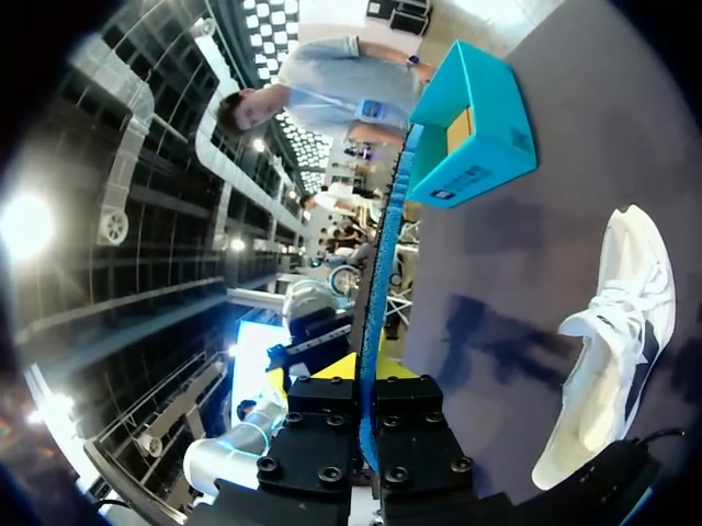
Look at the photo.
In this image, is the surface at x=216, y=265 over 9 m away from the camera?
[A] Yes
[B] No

B

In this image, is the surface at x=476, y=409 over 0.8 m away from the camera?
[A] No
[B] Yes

A

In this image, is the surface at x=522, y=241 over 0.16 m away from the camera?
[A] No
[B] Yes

B

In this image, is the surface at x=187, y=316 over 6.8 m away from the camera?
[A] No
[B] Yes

A

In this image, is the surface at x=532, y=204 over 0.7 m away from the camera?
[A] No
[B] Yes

A

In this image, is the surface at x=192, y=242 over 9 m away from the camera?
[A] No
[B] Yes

A

